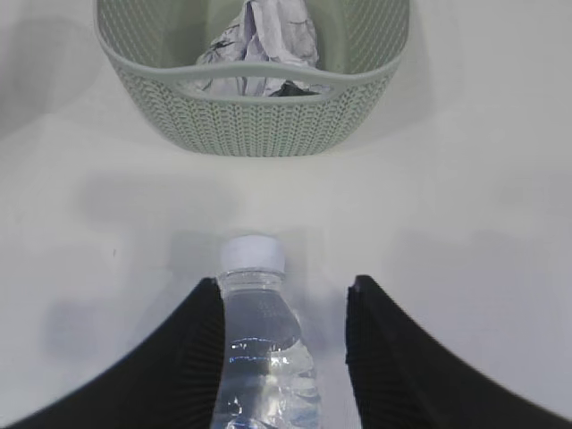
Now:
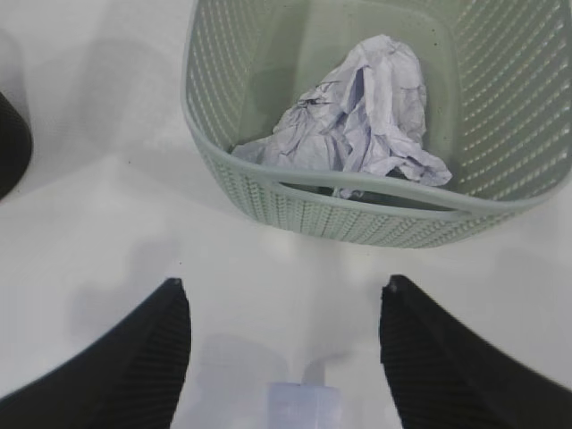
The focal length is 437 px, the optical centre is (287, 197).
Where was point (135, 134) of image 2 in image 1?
[67, 94]
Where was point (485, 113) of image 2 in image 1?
[364, 38]
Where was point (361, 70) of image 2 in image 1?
[249, 3]
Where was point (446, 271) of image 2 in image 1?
[348, 169]
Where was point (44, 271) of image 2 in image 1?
[0, 215]
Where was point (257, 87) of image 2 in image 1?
[173, 42]
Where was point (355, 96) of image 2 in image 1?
[251, 29]
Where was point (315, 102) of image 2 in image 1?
[223, 44]
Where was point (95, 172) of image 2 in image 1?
[35, 129]
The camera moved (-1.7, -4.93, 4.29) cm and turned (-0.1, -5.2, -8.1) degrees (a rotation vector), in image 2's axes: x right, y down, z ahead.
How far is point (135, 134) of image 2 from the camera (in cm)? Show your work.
In image 1: (67, 94)
Lens distortion: small
Corrected for the turn = (67, 94) rotated by (0.1, 5.2, 8.1) degrees = (130, 71)
Parallax in y = 71 − 134 = -63 px
Pixels from centre = 71 − 197 = -126 px
Depth = (focal length × move down − pixels from centre × move ahead) / parallax = (437 × (-4.93) − (-126) × 4.29) / (-63) = (-2154.41 − (-540.54)) / (-63) = -1613.87 / (-63) = 25.6 cm
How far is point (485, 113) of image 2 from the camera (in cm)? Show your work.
In image 1: (364, 38)
Lens distortion: small
Corrected for the turn = (364, 38) rotated by (0.1, 5.2, 8.1) degrees = (428, 49)
Parallax in y = 49 − 113 = -64 px
Pixels from centre = 49 − 197 = -148 px
Depth = (focal length × move down − pixels from centre × move ahead) / parallax = (437 × (-4.93) − (-148) × 4.29) / (-64) = (-2154.41 − (-634.92)) / (-64) = -1519.49 / (-64) = 23.7 cm
